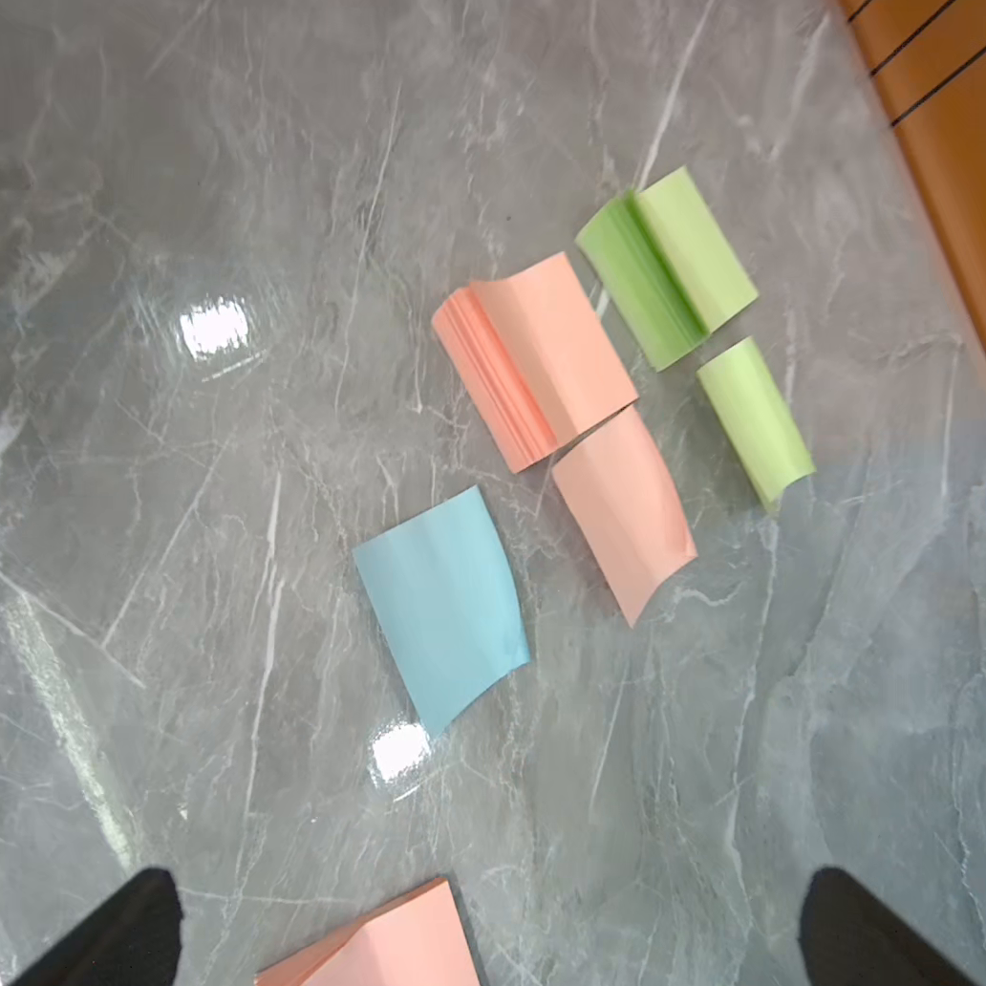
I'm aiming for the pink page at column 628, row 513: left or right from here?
right
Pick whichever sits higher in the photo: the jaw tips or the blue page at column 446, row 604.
the blue page at column 446, row 604
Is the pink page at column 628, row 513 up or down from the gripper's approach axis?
down
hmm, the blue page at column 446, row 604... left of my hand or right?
left
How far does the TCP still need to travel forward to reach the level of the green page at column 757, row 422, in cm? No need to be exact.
26
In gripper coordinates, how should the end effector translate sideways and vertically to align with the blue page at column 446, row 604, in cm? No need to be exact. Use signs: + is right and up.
(-2, -6)
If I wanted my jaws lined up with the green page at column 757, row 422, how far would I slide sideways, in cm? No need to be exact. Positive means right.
14
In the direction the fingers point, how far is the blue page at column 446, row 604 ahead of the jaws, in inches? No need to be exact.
7
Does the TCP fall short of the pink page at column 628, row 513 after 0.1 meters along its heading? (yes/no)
yes
